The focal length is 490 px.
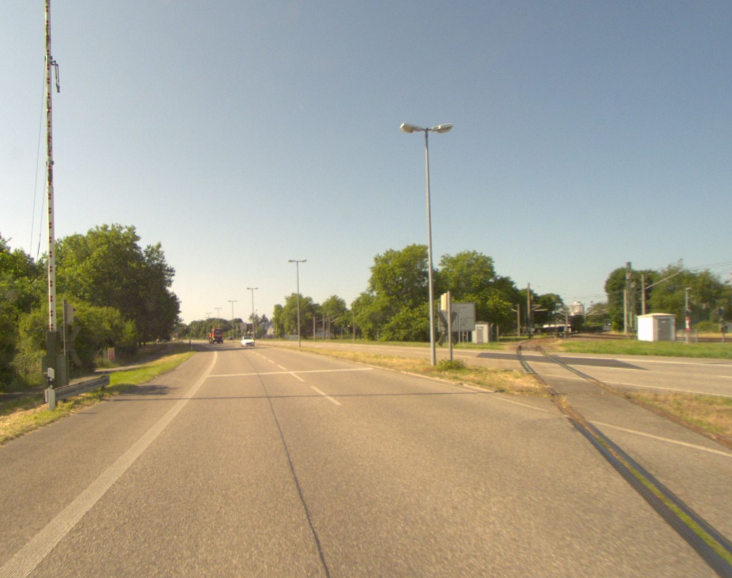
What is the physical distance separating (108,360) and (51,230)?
26280 millimetres

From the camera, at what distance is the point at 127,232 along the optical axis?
59211 millimetres

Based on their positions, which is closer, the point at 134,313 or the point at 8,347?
the point at 8,347

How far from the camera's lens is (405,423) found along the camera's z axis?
9.30 meters

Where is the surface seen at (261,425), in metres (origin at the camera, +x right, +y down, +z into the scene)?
(-2.03, 2.59, 8.93)

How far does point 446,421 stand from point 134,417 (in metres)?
6.50

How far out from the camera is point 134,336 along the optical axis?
45811mm

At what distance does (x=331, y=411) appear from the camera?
1072cm

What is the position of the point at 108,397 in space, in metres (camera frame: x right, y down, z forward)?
(-7.48, 3.09, 12.62)

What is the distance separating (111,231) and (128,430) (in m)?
56.3

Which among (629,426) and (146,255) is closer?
(629,426)

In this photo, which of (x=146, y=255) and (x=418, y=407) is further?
(x=146, y=255)

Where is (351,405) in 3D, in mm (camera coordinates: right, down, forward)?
(-444, 2757, 11599)

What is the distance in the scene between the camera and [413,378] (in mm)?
17942

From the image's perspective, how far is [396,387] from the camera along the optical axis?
15.4 metres

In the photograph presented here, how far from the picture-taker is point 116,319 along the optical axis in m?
43.5

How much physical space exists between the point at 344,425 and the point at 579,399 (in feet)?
21.6

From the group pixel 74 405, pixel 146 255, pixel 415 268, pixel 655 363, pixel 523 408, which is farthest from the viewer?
pixel 415 268

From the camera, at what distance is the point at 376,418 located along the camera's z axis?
31.9ft

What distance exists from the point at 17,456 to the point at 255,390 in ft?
28.6

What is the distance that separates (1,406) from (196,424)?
9.78 m

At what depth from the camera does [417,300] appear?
3310 inches

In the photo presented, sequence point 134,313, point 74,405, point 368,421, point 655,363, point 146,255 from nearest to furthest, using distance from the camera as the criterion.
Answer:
point 368,421, point 74,405, point 655,363, point 134,313, point 146,255
